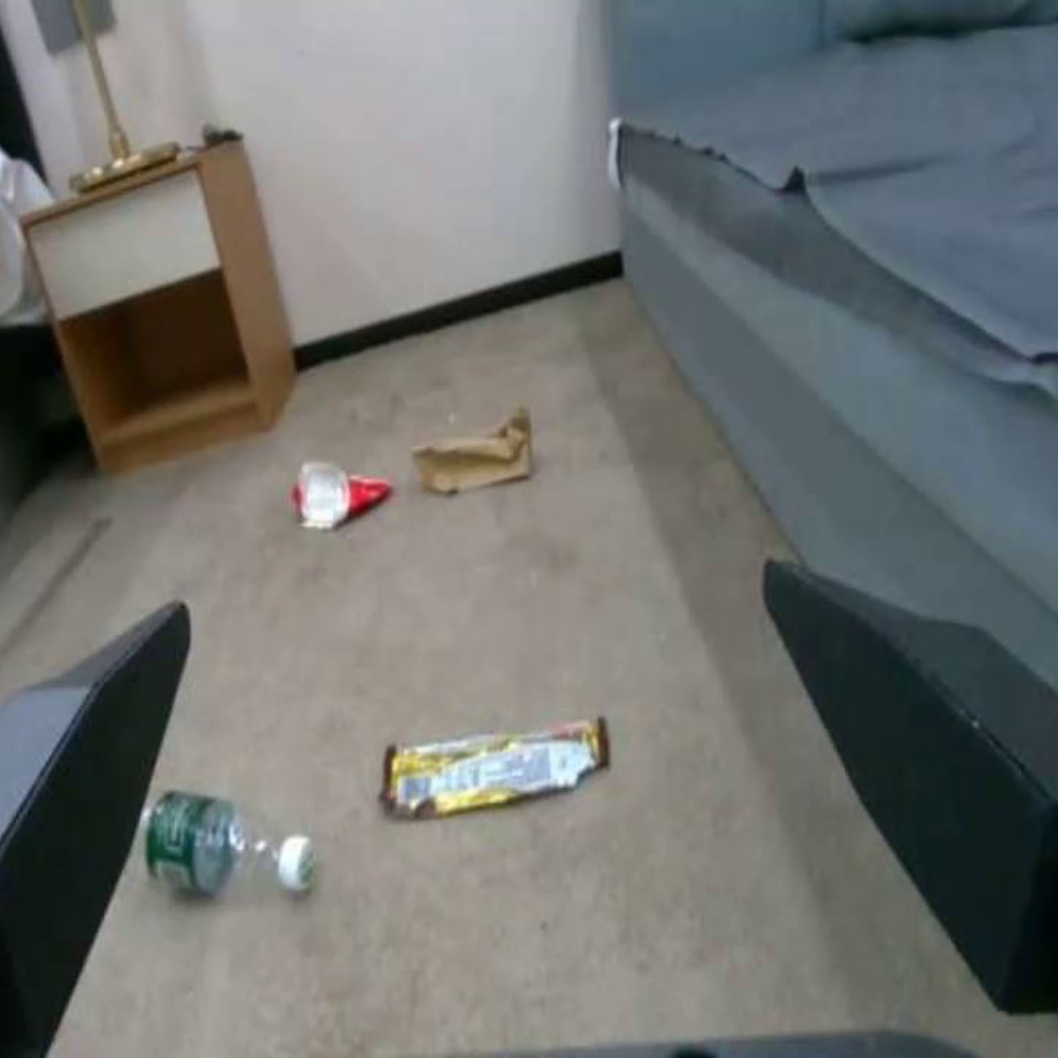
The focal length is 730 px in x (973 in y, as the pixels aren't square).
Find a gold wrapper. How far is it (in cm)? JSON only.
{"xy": [488, 769], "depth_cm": 65.8}
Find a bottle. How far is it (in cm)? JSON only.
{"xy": [199, 842], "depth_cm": 61.1}
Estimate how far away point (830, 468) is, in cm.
61.8
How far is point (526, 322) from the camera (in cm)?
163.9
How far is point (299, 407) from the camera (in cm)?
160.4
